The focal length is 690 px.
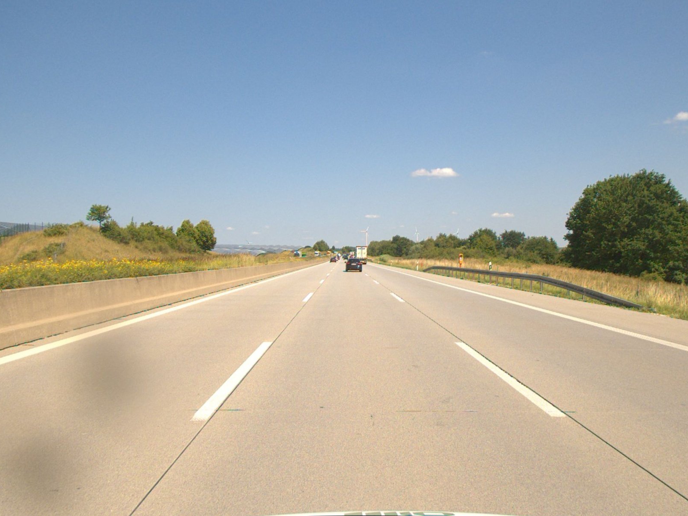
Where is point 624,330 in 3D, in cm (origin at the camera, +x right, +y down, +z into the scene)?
(597, 148, 1463)

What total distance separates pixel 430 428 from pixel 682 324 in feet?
40.0

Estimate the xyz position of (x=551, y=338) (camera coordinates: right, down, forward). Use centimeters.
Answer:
(403, 149, 1341)

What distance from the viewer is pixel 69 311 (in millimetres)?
14434

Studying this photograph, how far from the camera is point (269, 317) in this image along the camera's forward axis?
17.3 m

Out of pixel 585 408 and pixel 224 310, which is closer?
pixel 585 408

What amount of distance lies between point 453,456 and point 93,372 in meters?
5.59

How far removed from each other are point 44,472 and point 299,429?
2.11 meters

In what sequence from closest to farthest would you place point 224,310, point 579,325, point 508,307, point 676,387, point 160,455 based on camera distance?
point 160,455
point 676,387
point 579,325
point 224,310
point 508,307

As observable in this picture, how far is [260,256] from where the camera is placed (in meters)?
52.9

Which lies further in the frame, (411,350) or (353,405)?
(411,350)

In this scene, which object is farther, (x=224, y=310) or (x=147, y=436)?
(x=224, y=310)

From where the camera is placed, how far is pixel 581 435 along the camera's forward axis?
599cm

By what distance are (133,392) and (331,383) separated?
2.28 meters

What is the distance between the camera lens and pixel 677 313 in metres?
19.3

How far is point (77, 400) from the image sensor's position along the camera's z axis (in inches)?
292

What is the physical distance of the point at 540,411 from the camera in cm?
690

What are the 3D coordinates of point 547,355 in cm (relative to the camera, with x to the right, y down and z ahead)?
(316, 145, 1072)

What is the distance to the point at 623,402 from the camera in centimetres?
733

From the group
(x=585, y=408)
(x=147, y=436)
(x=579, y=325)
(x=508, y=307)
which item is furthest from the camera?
(x=508, y=307)

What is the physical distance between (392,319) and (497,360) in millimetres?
6666

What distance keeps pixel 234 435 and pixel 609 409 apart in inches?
150

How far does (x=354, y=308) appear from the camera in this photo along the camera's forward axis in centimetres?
2019
